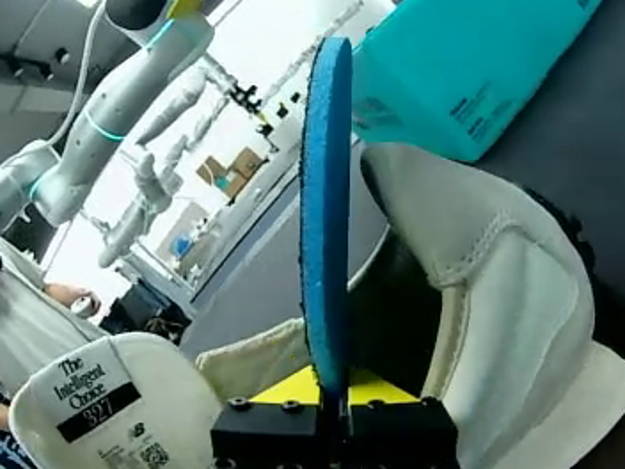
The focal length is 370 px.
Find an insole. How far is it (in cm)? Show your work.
Pixel: (327, 198)
Endpoints: (300, 218), (348, 219)
Span in pixels = √((348 - 300)² + (219 - 218)²) = 48 px
Actual span ≈ 1.0 cm
Depth = focal length × actual span / span in pixels = 370 × 1.0 / 48 = 7.7 cm
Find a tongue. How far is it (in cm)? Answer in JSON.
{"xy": [107, 429], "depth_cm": 10.4}
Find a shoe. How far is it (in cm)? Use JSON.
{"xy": [514, 306], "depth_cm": 10.0}
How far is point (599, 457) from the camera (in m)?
0.089
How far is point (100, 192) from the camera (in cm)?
427.4
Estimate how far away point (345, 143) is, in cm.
7.7
